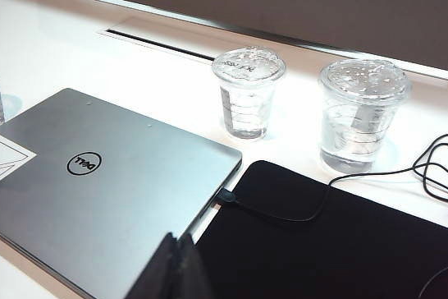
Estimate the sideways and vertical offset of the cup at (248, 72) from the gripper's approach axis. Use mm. right 42, down 127
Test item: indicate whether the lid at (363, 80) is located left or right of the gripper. right
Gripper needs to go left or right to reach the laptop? left
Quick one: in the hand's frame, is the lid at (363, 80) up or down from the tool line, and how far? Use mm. down 115
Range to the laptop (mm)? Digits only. 435
